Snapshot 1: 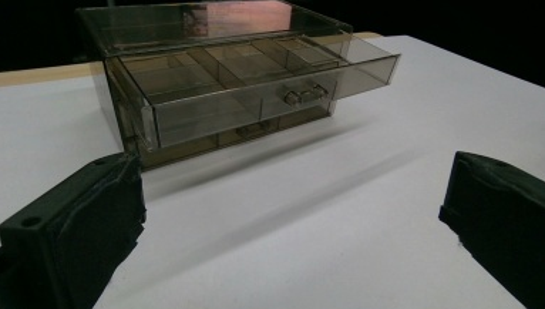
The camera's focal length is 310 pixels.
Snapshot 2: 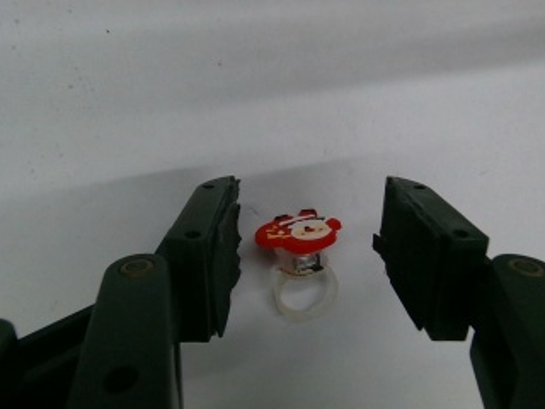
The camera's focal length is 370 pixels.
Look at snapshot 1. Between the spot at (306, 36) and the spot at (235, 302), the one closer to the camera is the spot at (235, 302).
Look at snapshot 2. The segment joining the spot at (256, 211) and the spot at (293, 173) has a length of 1.7 cm.
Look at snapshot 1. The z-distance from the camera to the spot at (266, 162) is 28.9 cm.
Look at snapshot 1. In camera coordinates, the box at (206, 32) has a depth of 32.3 cm.
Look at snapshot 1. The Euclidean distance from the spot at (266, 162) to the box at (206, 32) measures 15.3 cm.
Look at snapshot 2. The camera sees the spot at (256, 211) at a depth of 11.6 cm.
